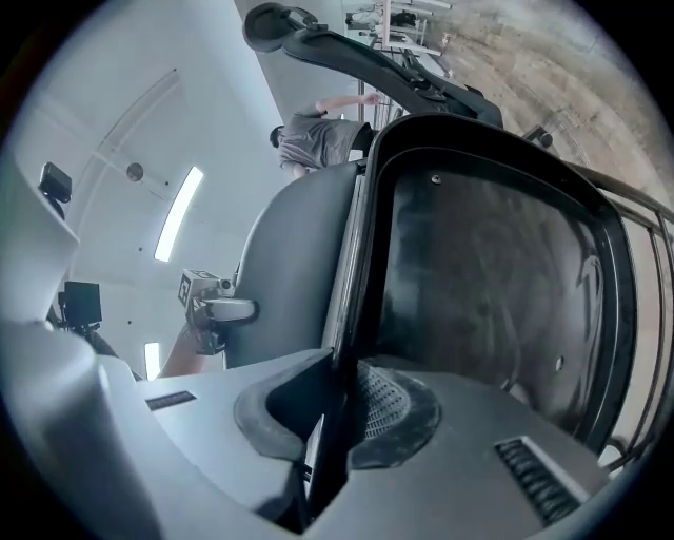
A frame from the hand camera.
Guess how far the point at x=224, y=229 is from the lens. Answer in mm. 2868
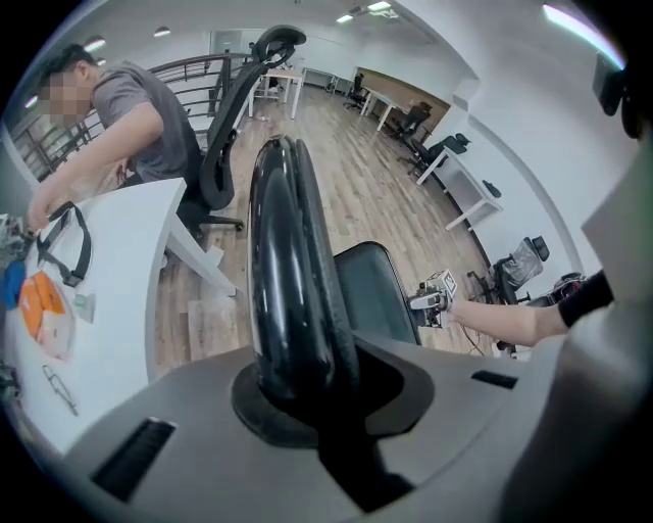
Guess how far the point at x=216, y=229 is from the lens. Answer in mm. 977
